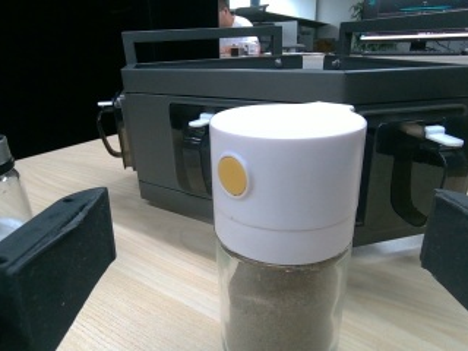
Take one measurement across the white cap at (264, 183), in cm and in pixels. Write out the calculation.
Real size: about 5.8 cm
Edges: (212, 183), (359, 183)
Size in the image = 359 - 212 = 147 px
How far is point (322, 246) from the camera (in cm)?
12.5
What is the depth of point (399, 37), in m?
1.906
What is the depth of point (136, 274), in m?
0.268
